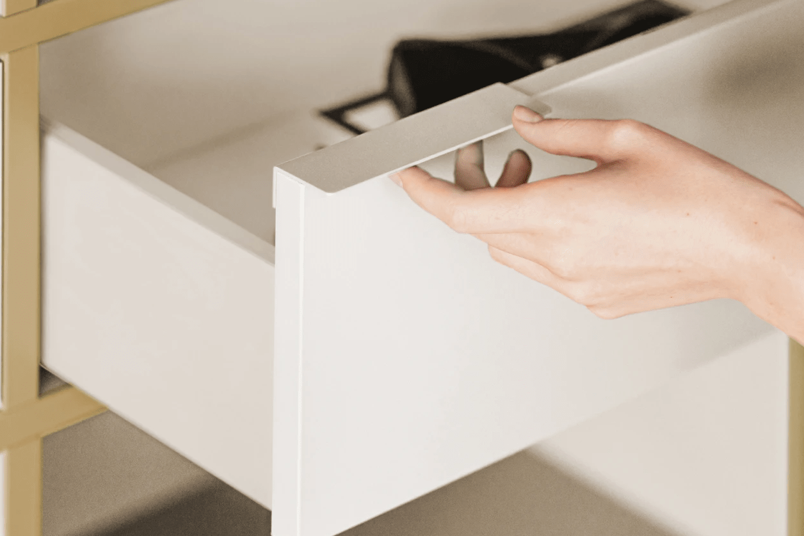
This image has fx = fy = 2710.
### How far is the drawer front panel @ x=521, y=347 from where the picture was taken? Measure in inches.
48

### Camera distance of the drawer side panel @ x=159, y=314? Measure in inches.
49

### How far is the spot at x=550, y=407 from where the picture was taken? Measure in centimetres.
126

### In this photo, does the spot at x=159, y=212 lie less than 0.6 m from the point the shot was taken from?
No.

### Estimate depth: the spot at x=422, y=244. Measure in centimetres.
117

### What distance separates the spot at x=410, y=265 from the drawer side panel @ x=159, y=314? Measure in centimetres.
15

